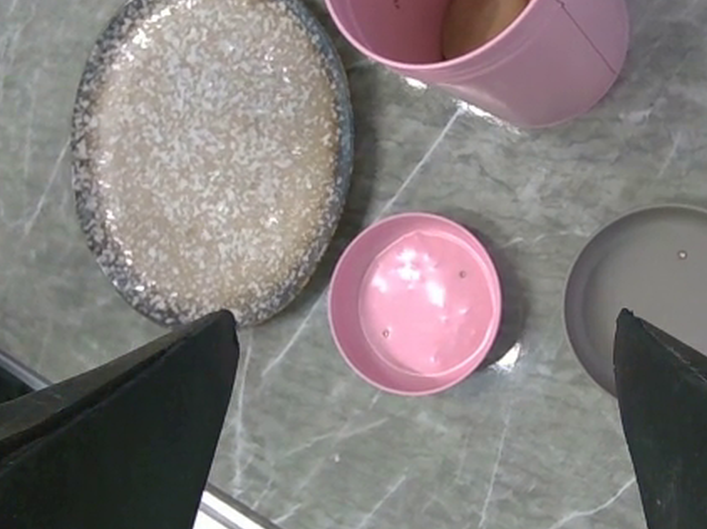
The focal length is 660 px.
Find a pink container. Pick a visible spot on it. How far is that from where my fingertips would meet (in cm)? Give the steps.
Where the fingertips would meet: pixel (420, 327), depth: about 14.9 cm
Pink container: pixel (416, 300), depth: about 42.7 cm
Forward = object depth - fingertip depth = 42.7 - 14.9 = 27.8 cm
Right of the fingertips: about -1.3 cm
Down from the fingertips: about 1.7 cm
Distance = sqrt(forward^2 + right^2 + down^2) = sqrt(27.8^2 + (-1.3)^2 + 1.7^2) = 27.9 cm
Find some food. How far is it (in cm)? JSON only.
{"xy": [486, 5], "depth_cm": 37.4}
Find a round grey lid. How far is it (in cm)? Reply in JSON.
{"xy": [676, 265], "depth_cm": 37.0}
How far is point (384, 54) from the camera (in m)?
0.30
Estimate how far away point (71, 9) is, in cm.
56.9
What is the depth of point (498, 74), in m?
0.28
